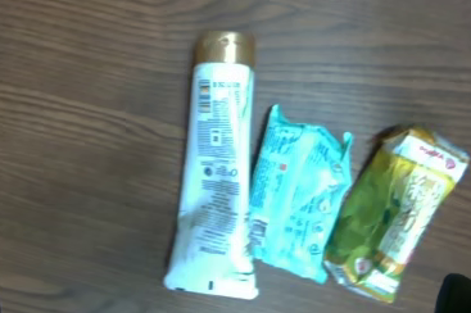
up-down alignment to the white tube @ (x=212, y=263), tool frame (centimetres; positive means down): 16
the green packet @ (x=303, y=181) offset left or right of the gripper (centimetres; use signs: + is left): -8
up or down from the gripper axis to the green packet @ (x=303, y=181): down
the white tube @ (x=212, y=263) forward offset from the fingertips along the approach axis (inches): 7
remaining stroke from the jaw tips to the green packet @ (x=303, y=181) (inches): 9
